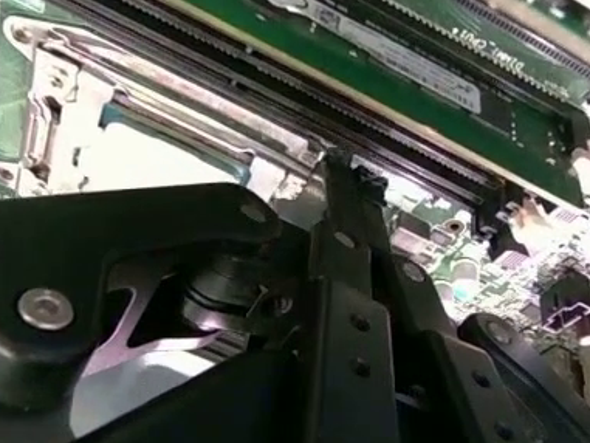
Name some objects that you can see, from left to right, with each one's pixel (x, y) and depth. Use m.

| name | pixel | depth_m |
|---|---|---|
| cylindrical capacitor | [445, 291] | 0.189 |
| cylindrical capacitor | [465, 273] | 0.179 |

